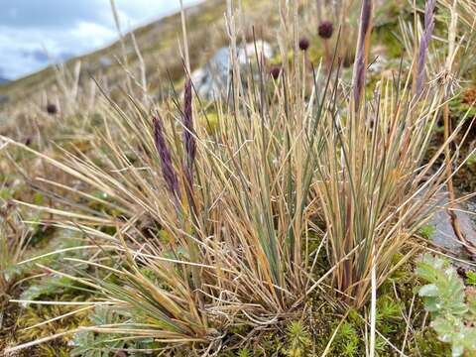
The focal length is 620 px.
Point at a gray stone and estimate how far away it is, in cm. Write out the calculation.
Pixel: (221, 69)
Opposite edges: (196, 89), (265, 42)
Span in pixels = √((265 - 196)² + (89 - 42)²) = 83 px
Actual span ≈ 22.0 cm
Depth = focal length · actual span / span in pixels = 620 · 22.0 / 83 = 164.3 cm
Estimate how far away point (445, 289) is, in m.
0.915
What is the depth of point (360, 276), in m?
0.957
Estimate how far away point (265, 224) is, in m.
0.953
